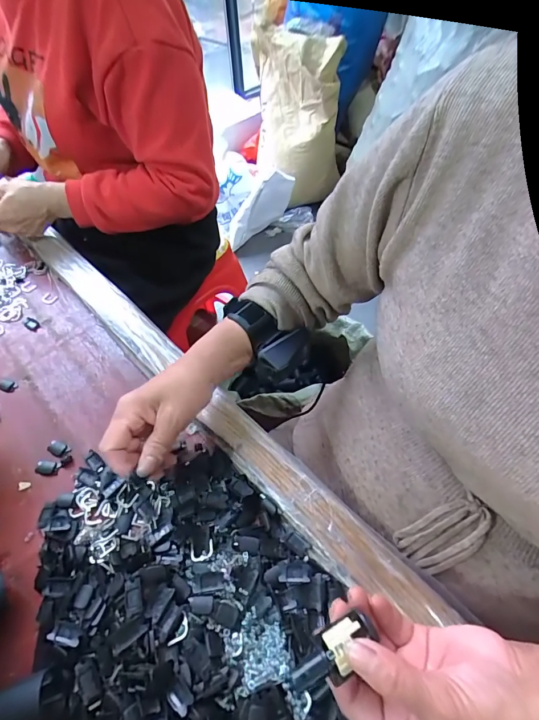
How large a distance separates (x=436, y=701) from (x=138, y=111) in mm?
649

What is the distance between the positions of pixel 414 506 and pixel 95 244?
693 mm

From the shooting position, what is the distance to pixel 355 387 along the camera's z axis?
0.396m

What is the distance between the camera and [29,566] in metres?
0.326

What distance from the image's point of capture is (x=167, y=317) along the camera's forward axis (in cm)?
75.3

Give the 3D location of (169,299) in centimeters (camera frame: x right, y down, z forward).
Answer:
(-18.9, -11.5, 71.1)

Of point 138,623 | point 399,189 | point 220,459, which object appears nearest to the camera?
point 399,189

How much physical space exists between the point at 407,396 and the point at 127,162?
56.6 centimetres

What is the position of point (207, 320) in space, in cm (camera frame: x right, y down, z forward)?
(-23.3, -14.7, 141.9)

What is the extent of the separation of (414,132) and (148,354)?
341 millimetres

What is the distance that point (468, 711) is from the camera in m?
0.185

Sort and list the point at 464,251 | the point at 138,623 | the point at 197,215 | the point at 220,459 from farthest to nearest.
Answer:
the point at 197,215
the point at 220,459
the point at 138,623
the point at 464,251

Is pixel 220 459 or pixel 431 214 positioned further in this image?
pixel 220 459

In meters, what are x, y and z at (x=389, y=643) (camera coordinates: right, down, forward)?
(0.077, 0.182, 0.242)

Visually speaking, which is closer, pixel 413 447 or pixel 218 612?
pixel 218 612

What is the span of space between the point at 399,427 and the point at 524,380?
5.58 inches

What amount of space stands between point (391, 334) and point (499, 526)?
0.553 feet

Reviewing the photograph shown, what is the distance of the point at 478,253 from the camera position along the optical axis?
0.216 m

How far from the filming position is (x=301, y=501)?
13.00 inches

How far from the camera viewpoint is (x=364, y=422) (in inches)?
14.16

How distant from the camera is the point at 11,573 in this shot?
32.6 centimetres

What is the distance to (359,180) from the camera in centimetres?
28.3

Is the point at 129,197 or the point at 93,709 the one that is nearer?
the point at 93,709
